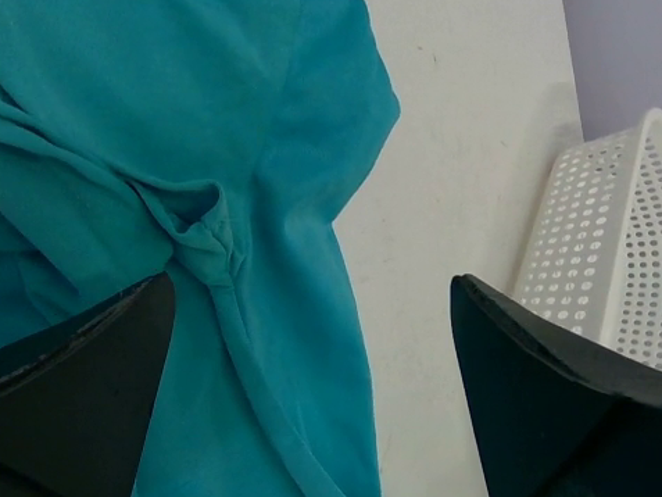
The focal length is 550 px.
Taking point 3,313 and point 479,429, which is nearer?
point 479,429

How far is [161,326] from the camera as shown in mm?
139

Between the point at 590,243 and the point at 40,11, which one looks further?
the point at 590,243

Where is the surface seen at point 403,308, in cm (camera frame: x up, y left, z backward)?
(-3.7, -4.4, -33.8)

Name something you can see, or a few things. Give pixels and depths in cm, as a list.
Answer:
- teal t-shirt (100, 90): 17.7 cm

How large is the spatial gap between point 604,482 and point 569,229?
1.248 ft

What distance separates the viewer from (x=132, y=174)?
179 mm

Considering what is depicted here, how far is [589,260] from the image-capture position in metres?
0.39

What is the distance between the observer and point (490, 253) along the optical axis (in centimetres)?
41.6

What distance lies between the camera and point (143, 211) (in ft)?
0.62

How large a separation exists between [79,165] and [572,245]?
1.153ft

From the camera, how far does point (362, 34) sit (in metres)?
0.23

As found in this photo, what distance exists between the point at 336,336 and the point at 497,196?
0.23m

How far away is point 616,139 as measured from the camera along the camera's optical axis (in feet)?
1.45

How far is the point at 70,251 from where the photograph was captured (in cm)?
17.4

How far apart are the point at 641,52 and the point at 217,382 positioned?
22.46 inches

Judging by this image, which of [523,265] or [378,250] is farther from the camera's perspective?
[523,265]

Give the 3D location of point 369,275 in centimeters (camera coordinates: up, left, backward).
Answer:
(-1.5, -2.2, -31.7)
